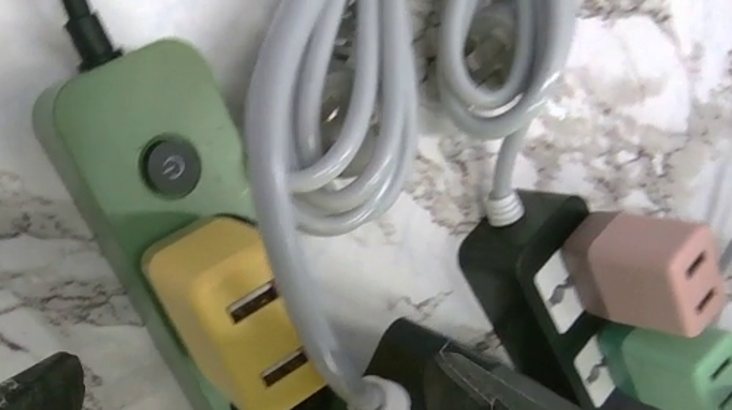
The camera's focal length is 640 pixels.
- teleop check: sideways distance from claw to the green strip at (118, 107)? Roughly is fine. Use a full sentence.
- In the left-right direction, the green strip at (118, 107) is displaced from the claw by 4 centimetres left.
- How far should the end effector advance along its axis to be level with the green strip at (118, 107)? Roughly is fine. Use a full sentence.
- Ignoring sideways offset, the green strip at (118, 107) is ahead of the fingertips along the tool axis by 6 centimetres.
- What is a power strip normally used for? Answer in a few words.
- Powering several devices from one outlet
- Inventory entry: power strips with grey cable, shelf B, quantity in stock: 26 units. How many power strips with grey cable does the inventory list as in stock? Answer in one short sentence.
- The inventory lists 26 units in stock.
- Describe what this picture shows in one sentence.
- Two power strips, one green and one dark, lie on a marble-patterned surface with yellow, pink and green plugs in them and coiled grey cables nearby.
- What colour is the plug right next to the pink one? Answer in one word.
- Green
